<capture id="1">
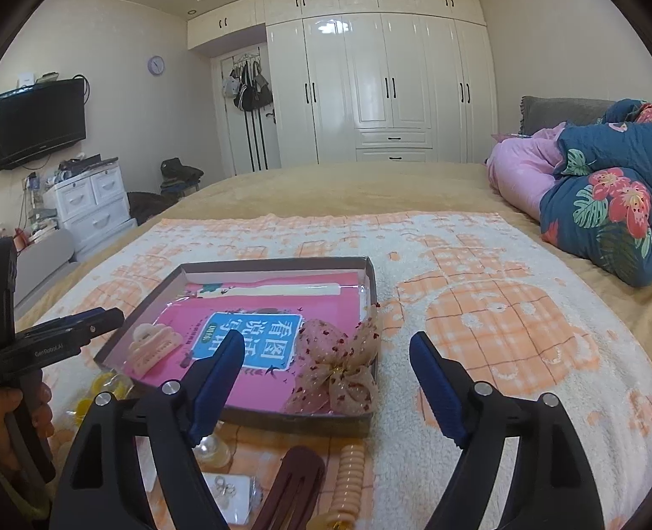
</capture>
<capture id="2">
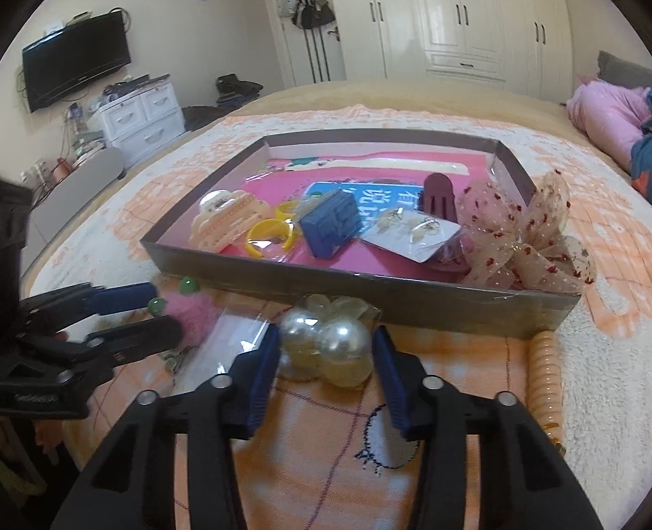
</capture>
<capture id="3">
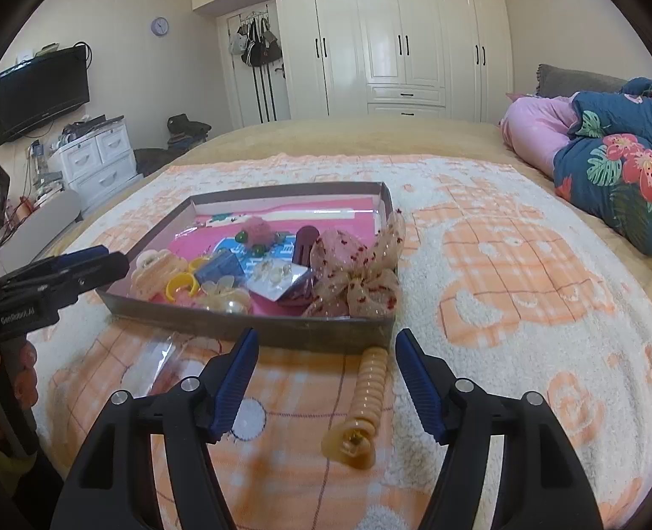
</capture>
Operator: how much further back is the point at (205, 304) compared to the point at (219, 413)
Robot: Depth difference is 12.4 cm.
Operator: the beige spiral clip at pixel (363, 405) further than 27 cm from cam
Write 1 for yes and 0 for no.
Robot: 0
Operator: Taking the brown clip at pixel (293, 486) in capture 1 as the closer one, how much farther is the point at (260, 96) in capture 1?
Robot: Estimated 250.9 cm.
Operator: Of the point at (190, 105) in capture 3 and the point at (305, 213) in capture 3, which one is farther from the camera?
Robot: The point at (190, 105) in capture 3 is farther.
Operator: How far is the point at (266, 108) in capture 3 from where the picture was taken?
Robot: 282.9 cm from the camera.
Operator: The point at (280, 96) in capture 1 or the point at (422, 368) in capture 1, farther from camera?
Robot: It's the point at (280, 96) in capture 1.
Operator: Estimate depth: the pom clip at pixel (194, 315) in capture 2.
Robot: Maybe 12.8 cm.
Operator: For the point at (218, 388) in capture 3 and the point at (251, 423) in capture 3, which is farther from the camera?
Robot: Looks like the point at (251, 423) in capture 3.
